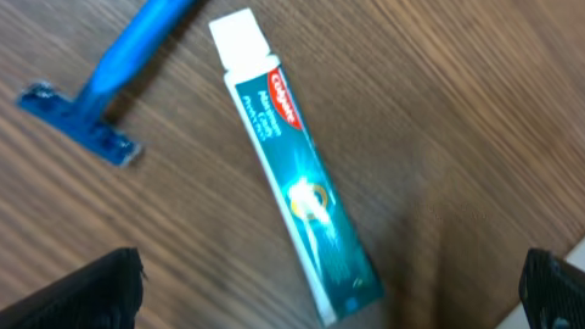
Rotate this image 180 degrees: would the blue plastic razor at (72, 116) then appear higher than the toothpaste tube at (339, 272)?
no

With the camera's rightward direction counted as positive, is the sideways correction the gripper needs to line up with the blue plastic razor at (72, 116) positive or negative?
negative

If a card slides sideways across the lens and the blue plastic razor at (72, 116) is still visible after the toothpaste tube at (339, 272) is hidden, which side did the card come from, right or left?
right

